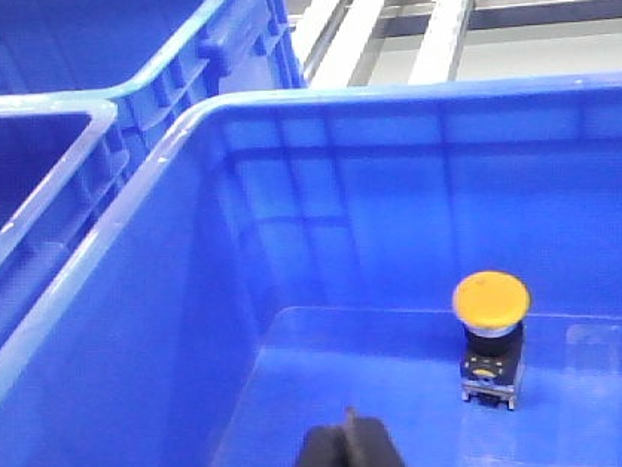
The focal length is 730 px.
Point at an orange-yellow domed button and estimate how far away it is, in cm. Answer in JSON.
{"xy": [490, 301], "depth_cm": 36.0}
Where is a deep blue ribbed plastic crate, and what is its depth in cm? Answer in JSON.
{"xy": [258, 290], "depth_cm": 45.7}
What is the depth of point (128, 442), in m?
0.329
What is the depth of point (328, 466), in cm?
9.7
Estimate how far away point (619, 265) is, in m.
0.404
